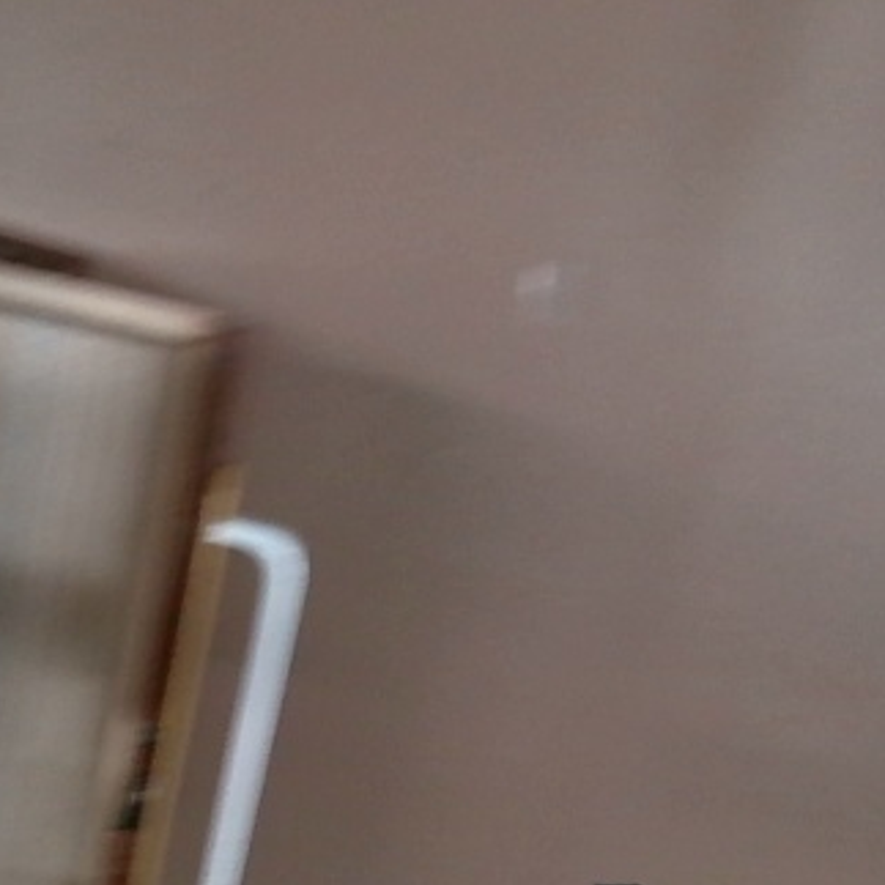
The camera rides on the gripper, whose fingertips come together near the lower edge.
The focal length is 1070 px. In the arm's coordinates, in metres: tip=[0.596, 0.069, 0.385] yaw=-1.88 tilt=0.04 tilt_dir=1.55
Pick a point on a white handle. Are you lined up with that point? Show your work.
White handle: pixel (278, 554)
Spot straight below the gripper: (351, 487)
Error right in the picture ≈ -0.038 m
Error up in the picture ≈ -0.035 m
Picture right, in the arm's axes = (cos(yaw), sin(yaw)) = (cos(-1.88), sin(-1.88)) = (-0.304, -0.953)
Picture up, in the arm's axes = (-sin(yaw), cos(yaw)) = (0.953, -0.304)
Move = error right × picture right + error up × picture up = -0.038 × (-0.304, -0.953) + (-0.035) × (0.953, -0.304) = (-0.022, 0.047) m
Goal = tip + move = (0.596, 0.069) + (-0.022, 0.047) = (0.574, 0.116) m
Length of the move = √((-0.022)² + 0.047²) = 0.052 m
Lined up (within 0.02 m)? 0.052 ≥ 0.02, so no
